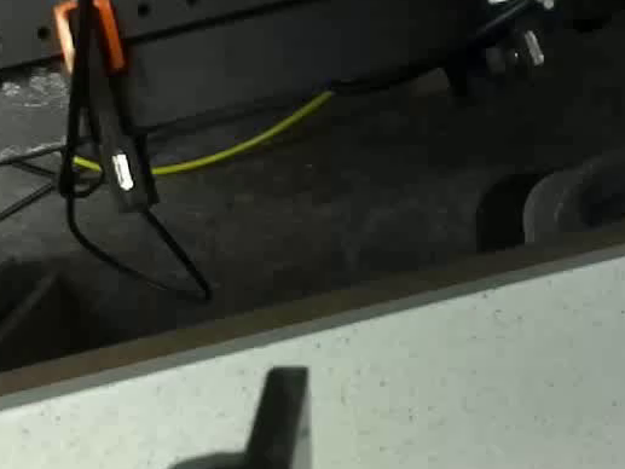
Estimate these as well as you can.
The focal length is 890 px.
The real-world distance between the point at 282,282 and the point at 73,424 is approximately 94 cm.
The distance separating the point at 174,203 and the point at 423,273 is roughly 85 cm.
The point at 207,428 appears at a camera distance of 38 cm.
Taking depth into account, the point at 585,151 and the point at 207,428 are 111 cm apart.
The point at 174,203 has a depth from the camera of 127 cm.
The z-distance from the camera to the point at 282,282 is 130 cm.
